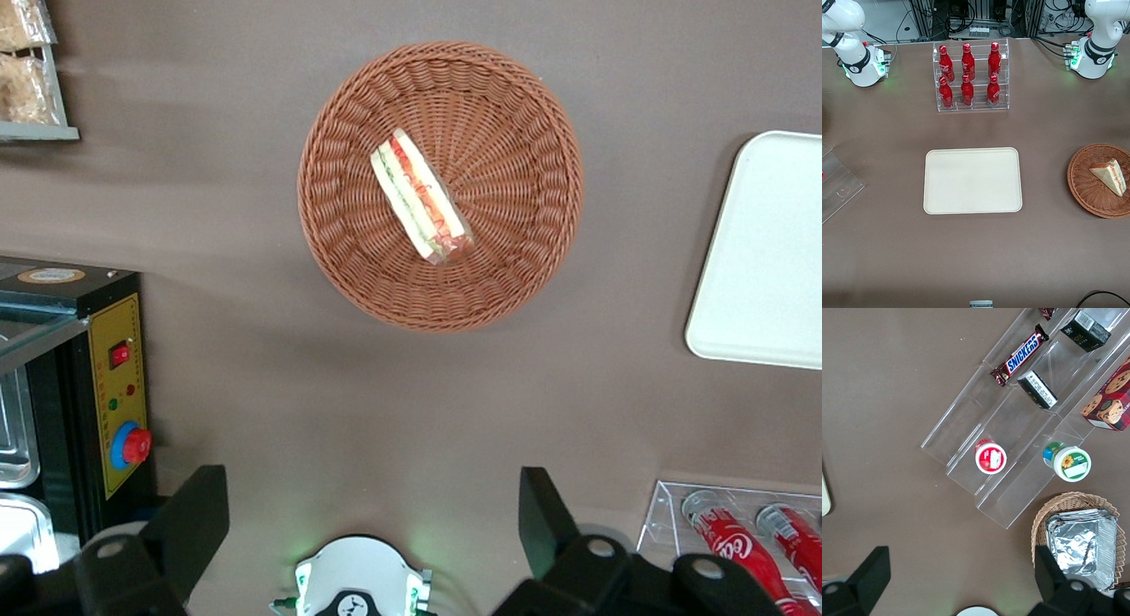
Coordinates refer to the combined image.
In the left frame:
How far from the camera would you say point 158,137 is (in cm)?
55.6

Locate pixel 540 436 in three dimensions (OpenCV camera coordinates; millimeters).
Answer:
(168, 163, 664)

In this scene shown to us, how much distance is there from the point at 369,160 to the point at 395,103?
0.216 feet

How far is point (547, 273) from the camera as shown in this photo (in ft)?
1.75

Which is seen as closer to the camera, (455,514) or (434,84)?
(434,84)

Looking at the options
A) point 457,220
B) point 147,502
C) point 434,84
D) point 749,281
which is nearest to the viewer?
point 457,220

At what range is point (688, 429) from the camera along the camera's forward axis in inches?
25.76

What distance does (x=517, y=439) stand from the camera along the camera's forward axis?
667mm

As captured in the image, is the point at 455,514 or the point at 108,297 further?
the point at 455,514

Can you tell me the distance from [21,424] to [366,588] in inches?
17.63

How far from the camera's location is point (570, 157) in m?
0.49

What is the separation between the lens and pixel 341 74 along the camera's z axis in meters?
0.53

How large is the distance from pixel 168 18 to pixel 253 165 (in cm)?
16.6

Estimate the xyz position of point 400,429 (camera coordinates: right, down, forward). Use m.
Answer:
(-0.019, 0.153, 0.667)

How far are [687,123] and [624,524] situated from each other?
1.748 ft

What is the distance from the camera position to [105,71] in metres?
0.54

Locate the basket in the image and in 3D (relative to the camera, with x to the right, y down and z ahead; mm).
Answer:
(372, 269), at (-48, -53, 579)

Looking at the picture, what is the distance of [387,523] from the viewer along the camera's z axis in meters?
0.72
